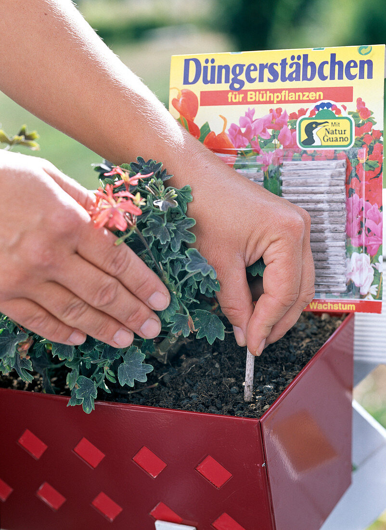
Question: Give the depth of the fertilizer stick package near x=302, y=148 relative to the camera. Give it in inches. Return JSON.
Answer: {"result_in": 21.4}

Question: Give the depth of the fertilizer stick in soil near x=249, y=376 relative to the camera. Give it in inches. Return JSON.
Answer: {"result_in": 19.9}

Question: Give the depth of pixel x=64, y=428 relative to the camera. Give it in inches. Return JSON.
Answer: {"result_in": 19.6}

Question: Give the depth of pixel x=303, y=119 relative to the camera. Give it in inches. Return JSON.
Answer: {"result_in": 21.2}

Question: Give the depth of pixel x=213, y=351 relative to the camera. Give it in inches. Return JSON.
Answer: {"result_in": 22.0}

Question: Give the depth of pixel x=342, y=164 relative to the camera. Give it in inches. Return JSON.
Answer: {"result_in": 21.1}

